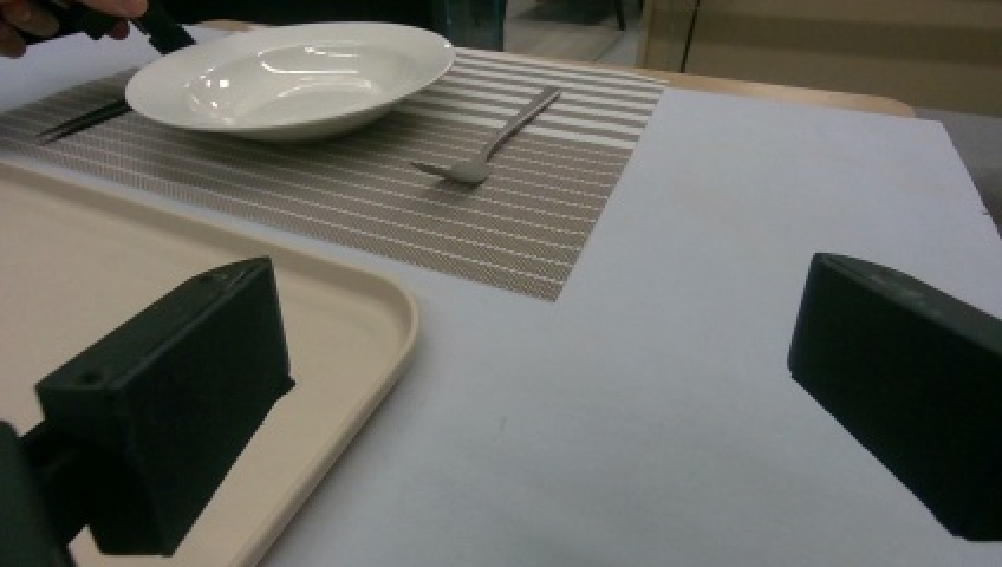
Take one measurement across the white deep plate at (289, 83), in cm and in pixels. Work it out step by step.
True size ~ 19.4 cm
Edge pixels: (129, 98), (446, 69)
Size in the image = sqrt((446 - 129)**2 + (98 - 69)**2) = 318 px
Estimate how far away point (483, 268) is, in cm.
23.6
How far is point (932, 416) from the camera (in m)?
0.065
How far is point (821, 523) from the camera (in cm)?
14.3
